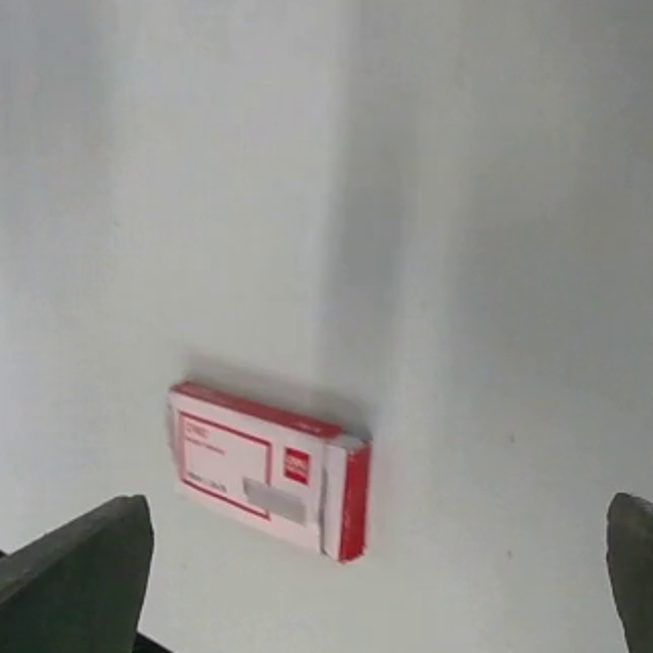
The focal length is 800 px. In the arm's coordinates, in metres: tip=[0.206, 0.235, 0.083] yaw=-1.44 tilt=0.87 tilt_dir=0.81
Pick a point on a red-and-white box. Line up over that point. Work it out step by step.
Red-and-white box: pixel (284, 471)
Going straight down, the gripper lands at: (532, 436)
Gap right in the image ≈ -0.075 m
Gap up in the image ≈ -0.021 m
Image right, in the arm's axes = (cos(yaw), sin(yaw)) = (cos(-1.44), sin(-1.44)) = (0.130, -0.991)
Image up, in the arm's axes = (-sin(yaw), cos(yaw)) = (0.991, 0.130)
Move = gap right × image right + gap up × image up = -0.075 × (0.130, -0.991) + (-0.021) × (0.991, 0.130) = (-0.031, 0.072) m
Goal = tip + move = (0.206, 0.235) + (-0.031, 0.072) = (0.175, 0.307) m
Distance to move = √((-0.031)² + 0.072²) = 0.078 m
Lined up to begin with (within 0.02 m)? 0.078 ≥ 0.02, so no
